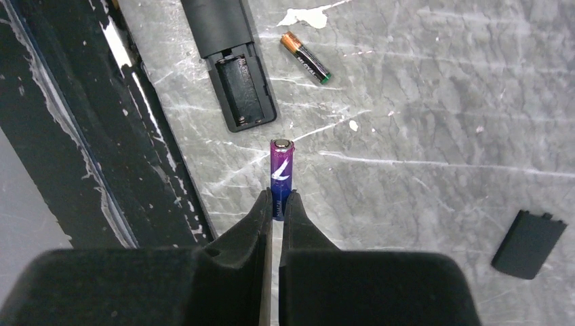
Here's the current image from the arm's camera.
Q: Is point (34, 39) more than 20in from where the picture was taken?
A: no
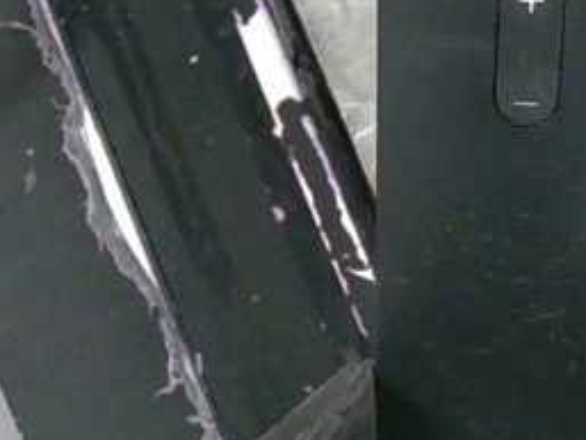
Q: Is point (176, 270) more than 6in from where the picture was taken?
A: yes
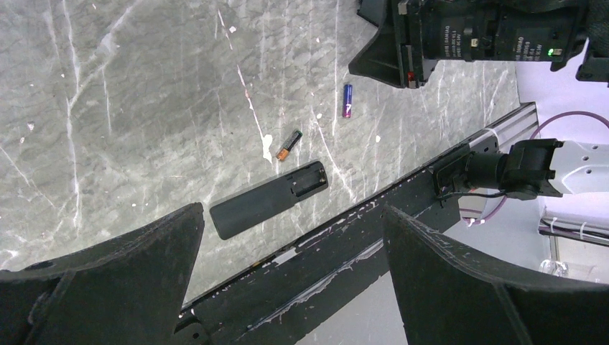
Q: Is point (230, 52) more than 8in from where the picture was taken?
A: yes
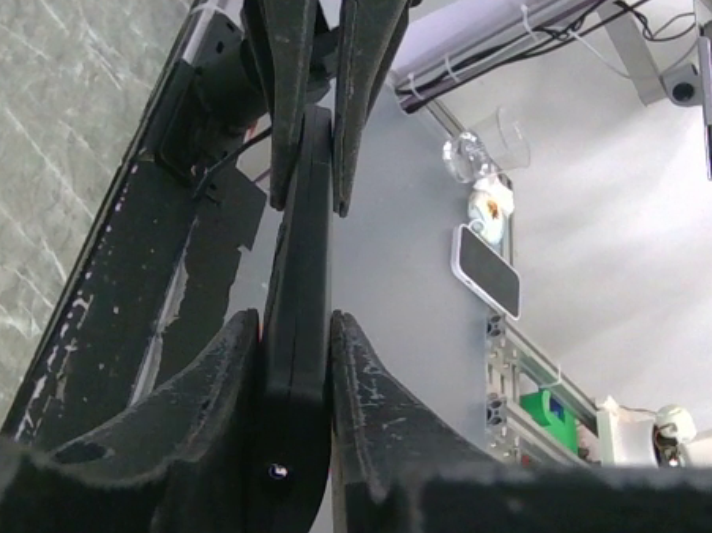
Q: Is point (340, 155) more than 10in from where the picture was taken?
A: no
